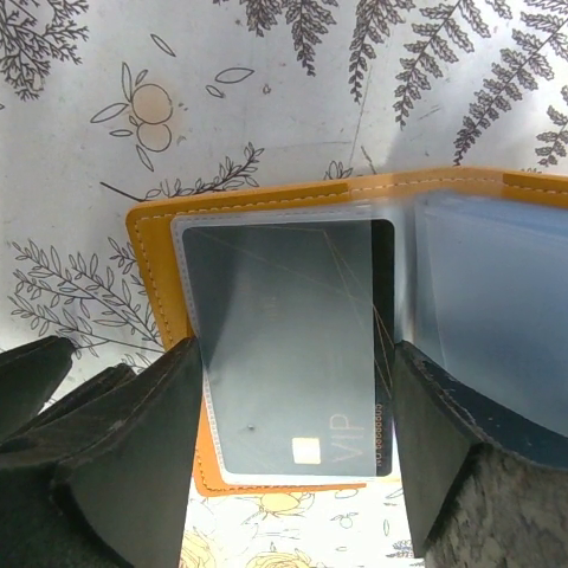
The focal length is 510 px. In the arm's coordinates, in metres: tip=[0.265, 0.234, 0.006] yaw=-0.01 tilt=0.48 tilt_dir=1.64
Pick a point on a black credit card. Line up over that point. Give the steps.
Black credit card: pixel (290, 281)
Going straight down, the gripper lands at: (298, 352)
Error right in the picture ≈ -0.001 m
Error up in the picture ≈ 0.024 m
Picture right, in the arm's axes = (cos(yaw), sin(yaw)) = (cos(-0.01), sin(-0.01)) = (1.000, -0.010)
Picture up, in the arm's axes = (-sin(yaw), cos(yaw)) = (0.010, 1.000)
Move = error right × picture right + error up × picture up = -0.001 × (1.000, -0.010) + 0.024 × (0.010, 1.000) = (-0.001, 0.024) m
Target = tip + move = (0.265, 0.234) + (-0.001, 0.024) = (0.264, 0.258) m
Length of the move = √((-0.001)² + 0.024²) = 0.024 m
Already lined up (within 0.02 m)? 0.024 ≥ 0.02, so no
